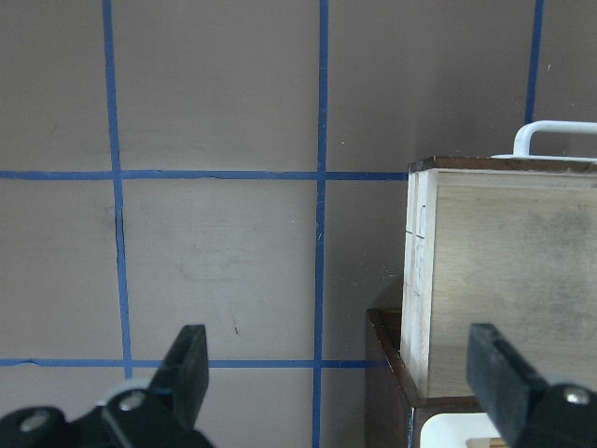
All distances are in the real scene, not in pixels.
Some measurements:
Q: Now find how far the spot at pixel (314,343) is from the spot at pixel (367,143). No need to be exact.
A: 25 cm.
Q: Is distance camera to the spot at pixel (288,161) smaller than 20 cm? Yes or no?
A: No.
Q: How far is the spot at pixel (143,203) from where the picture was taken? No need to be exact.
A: 51 cm.
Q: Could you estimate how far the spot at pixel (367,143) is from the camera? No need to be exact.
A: 51 cm.
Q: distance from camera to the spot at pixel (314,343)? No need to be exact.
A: 55 cm.
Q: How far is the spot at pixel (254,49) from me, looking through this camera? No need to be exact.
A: 49 cm.
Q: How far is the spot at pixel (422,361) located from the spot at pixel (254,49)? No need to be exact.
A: 37 cm.
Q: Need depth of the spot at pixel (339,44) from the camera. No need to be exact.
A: 49 cm.
